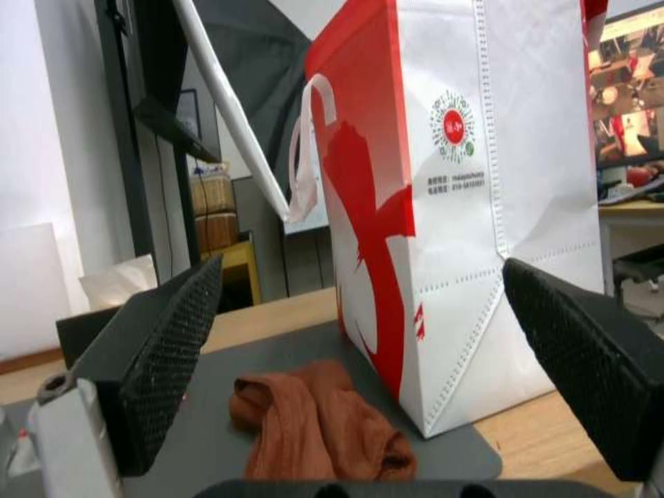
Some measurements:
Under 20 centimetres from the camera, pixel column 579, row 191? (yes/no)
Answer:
No.
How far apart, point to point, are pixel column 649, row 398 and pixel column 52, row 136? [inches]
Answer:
40.5
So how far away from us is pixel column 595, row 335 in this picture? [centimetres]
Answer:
8.2
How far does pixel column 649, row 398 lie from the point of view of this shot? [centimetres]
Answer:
6.9
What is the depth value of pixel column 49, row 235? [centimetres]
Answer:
73.3
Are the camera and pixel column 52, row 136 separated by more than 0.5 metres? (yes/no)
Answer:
Yes.
